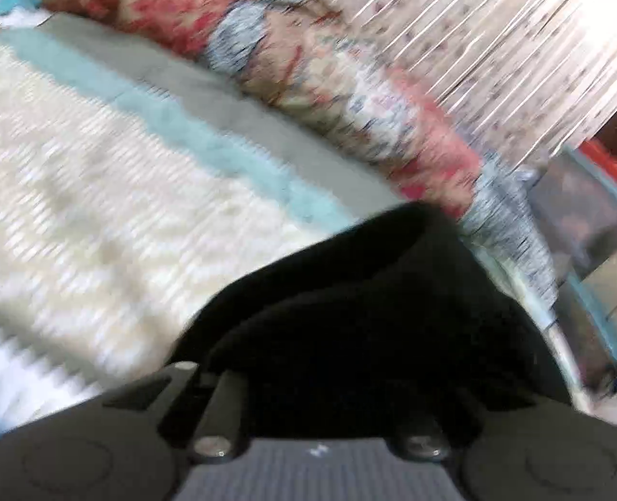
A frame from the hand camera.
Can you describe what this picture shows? A slightly blurry view from a gripper shows a black cloth item close up, with a cream and pale blue textile, a floral patchwork fabric and a patterned curtain behind it.
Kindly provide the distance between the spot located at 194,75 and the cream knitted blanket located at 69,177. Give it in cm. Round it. 33 cm.
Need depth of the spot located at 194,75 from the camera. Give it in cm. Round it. 48 cm.
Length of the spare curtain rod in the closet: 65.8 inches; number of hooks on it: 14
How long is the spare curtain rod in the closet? 65.8 inches
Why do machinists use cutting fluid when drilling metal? It cools and lubricates the drill bit so it cuts better and lasts longer.
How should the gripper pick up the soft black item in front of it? Pinch a fold and lift gently.
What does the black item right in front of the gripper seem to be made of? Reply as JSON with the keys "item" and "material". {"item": "black item in front of the gripper", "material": "fabric"}
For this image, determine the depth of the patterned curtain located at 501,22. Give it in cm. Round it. 102 cm.
